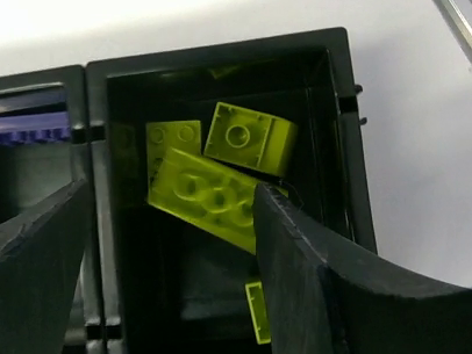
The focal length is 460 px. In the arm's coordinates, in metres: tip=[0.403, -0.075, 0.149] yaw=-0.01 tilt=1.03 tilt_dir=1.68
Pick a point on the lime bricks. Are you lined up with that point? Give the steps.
Lime bricks: pixel (206, 195)
Going straight down, the gripper lands at: (208, 196)
Gap right in the image ≈ -0.001 m
Gap up in the image ≈ 0.000 m
Image right, in the arm's axes = (cos(yaw), sin(yaw)) = (cos(-0.01), sin(-0.01)) = (1.000, -0.010)
Image up, in the arm's axes = (-sin(yaw), cos(yaw)) = (0.010, 1.000)
Move = gap right × image right + gap up × image up = -0.001 × (1.000, -0.010) + 0.000 × (0.010, 1.000) = (-0.001, 0.000) m
Goal = tip + move = (0.403, -0.075) + (-0.001, 0.000) = (0.402, -0.075) m
Distance to move = √((-0.001)² + 0.000²) = 0.001 m
Lined up (within 0.02 m)? 0.001 < 0.02, so yes
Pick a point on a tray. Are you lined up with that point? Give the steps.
Tray: pixel (219, 51)
Going straight down, the gripper lands at: (208, 196)
Gap right in the image ≈ 0.010 m
Gap up in the image ≈ 0.064 m
Image right, in the arm's axes = (cos(yaw), sin(yaw)) = (cos(-0.01), sin(-0.01)) = (1.000, -0.010)
Image up, in the arm's axes = (-sin(yaw), cos(yaw)) = (0.010, 1.000)
Move = gap right × image right + gap up × image up = 0.010 × (1.000, -0.010) + 0.064 × (0.010, 1.000) = (0.011, 0.064) m
Goal = tip + move = (0.403, -0.075) + (0.011, 0.064) = (0.414, -0.011) m
Distance to move = √(0.011² + 0.064²) = 0.065 m
Lined up (within 0.02 m)? 0.065 ≥ 0.02, so no
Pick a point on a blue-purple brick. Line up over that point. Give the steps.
Blue-purple brick: pixel (21, 118)
Going straight down, the gripper lands at: (208, 196)
Gap right in the image ≈ -0.107 m
Gap up in the image ≈ 0.044 m
Image right, in the arm's axes = (cos(yaw), sin(yaw)) = (cos(-0.01), sin(-0.01)) = (1.000, -0.010)
Image up, in the arm's axes = (-sin(yaw), cos(yaw)) = (0.010, 1.000)
Move = gap right × image right + gap up × image up = -0.107 × (1.000, -0.010) + 0.044 × (0.010, 1.000) = (-0.107, 0.045) m
Goal = tip + move = (0.403, -0.075) + (-0.107, 0.045) = (0.296, -0.030) m
Distance to move = √((-0.107)² + 0.045²) = 0.116 m
Lined up already (within 0.02 m)? 0.116 ≥ 0.02, so no
